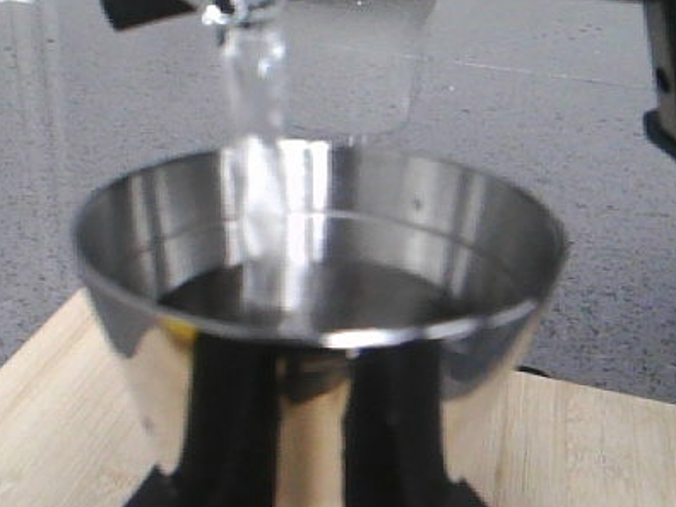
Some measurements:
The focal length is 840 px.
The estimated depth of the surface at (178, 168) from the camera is 9.7 cm.
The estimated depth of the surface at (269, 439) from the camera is 7.0 cm.
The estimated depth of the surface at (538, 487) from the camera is 27.6 cm.
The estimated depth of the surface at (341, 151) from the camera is 10.2 cm.
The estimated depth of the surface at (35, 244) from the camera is 41.3 cm.
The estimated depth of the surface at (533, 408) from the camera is 30.9 cm.
